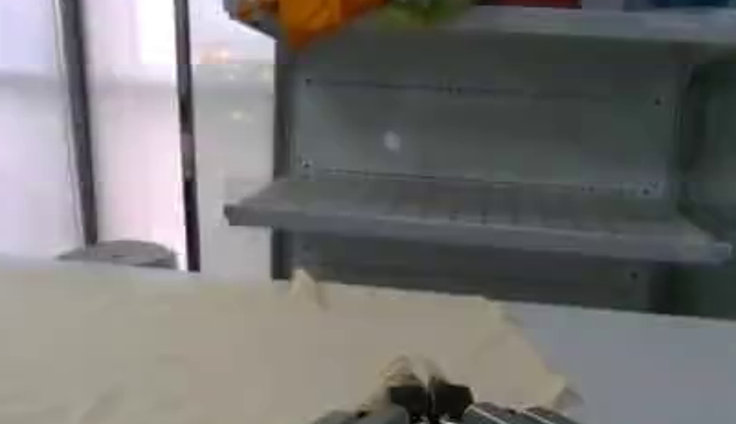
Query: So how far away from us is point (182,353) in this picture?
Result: 0.42 m
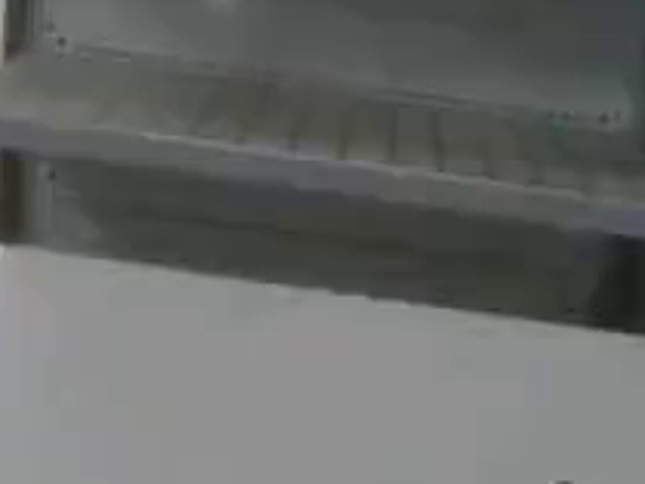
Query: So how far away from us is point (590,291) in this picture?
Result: 1.50 m
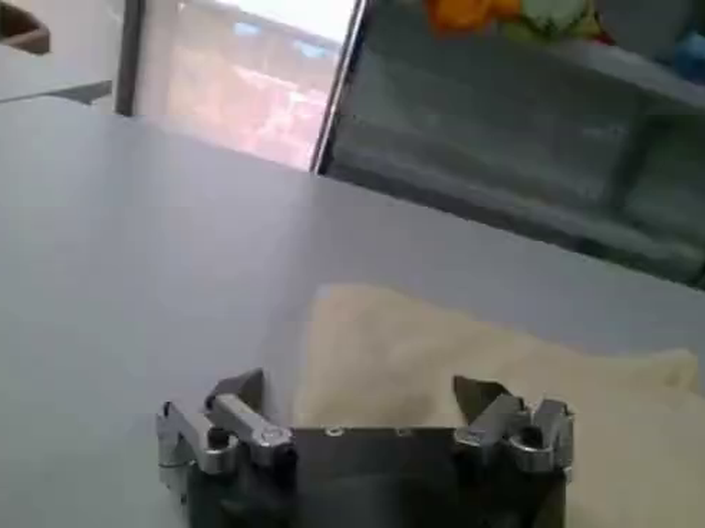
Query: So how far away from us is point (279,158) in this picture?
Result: 1.63 m
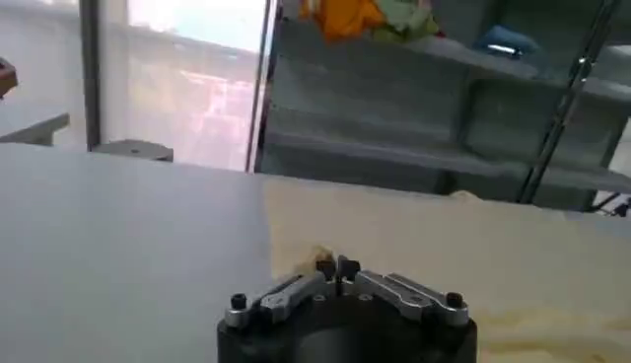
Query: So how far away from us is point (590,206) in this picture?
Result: 1.81 m
